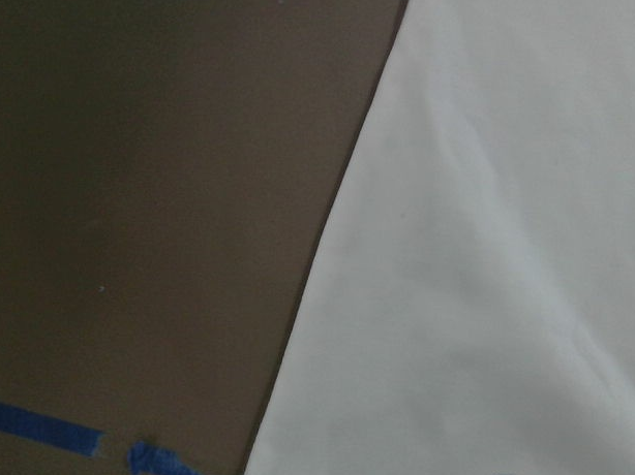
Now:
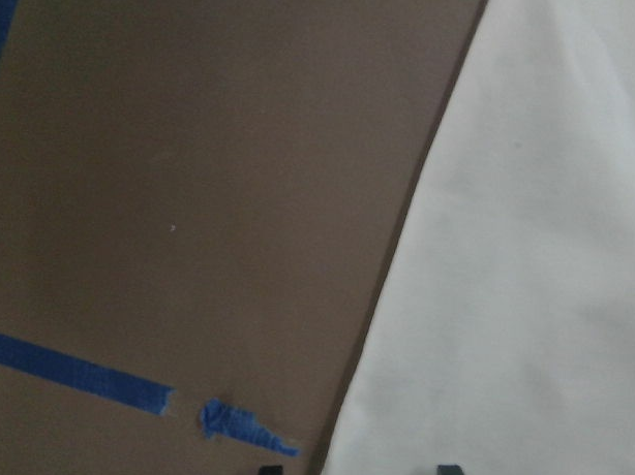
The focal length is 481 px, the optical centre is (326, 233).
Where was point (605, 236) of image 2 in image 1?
[476, 292]
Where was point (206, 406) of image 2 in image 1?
[132, 448]
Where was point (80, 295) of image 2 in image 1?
[18, 351]
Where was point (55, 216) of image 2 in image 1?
out of view
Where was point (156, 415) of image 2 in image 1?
[88, 457]
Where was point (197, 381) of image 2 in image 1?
[124, 425]
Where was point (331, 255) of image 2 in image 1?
[243, 311]
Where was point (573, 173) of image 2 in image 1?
[448, 239]
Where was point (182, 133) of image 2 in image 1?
[111, 206]
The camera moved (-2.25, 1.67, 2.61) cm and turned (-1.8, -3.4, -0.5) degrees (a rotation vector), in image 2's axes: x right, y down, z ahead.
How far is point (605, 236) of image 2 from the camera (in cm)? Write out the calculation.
Match in image 1: (476, 292)
Lens distortion: small
Without the rotation = (476, 292) rotated by (1.8, 3.4, 0.5) degrees = (507, 279)
Disparity in x = 507 - 605 = -98 px
Pixels from centre = 507 - 326 = 181 px
Depth = (focal length * move right - pixels from centre * move ahead) / disparity = (481 * (-2.25) - 181 * 2.61) / (-98) = (-1082.25 - 472.41) / (-98) = -1554.66 / (-98) = 15.9 cm
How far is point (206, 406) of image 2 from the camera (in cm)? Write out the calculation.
Match in image 1: (132, 448)
Lens distortion: small
Without the rotation = (132, 448) rotated by (1.8, 3.4, 0.5) degrees = (165, 424)
Disparity in x = 165 - 206 = -41 px
Pixels from centre = 165 - 326 = -161 px
Depth = (focal length * move right - pixels from centre * move ahead) / disparity = (481 * (-2.25) - (-161) * 2.61) / (-41) = (-1082.25 - (-420.21)) / (-41) = -662.04 / (-41) = 16.1 cm
